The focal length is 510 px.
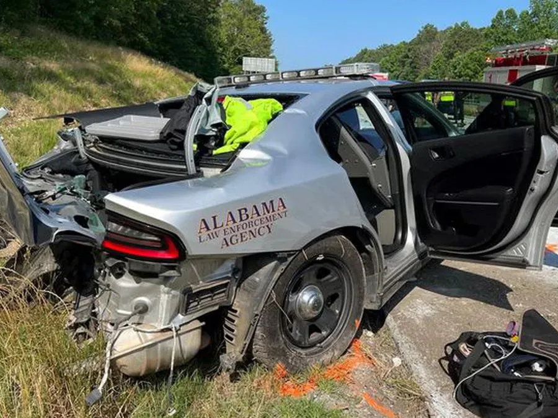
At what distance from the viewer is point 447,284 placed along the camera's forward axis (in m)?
4.26

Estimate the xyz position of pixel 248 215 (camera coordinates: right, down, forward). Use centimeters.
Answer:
(-14, 3, 238)

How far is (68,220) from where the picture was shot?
243cm

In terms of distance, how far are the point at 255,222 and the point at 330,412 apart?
3.39ft

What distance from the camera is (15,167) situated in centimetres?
279

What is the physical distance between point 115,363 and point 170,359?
0.23 m

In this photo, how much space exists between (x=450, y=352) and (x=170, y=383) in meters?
1.77

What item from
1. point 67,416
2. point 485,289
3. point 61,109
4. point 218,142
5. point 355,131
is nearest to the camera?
point 67,416

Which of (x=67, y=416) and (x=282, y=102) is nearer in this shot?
(x=67, y=416)

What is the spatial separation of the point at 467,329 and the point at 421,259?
0.57m

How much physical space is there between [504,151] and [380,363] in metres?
1.57

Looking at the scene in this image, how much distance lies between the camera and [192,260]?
2.29m

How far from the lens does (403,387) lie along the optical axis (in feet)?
9.43

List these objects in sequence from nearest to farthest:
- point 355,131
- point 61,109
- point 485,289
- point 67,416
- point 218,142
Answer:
point 67,416
point 218,142
point 355,131
point 485,289
point 61,109

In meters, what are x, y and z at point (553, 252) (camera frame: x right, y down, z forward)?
(2.81, 0.44, 5.13)

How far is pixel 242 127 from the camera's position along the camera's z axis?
9.34 feet

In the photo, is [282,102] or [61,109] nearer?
[282,102]

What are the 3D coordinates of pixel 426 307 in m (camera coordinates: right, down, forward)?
(1.12, 0.75, 3.84)

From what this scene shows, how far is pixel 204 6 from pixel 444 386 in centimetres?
5221

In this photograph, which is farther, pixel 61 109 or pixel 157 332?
pixel 61 109

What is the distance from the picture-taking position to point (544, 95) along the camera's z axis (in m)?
3.08

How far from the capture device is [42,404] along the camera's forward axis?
7.13ft

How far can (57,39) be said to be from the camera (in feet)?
85.4
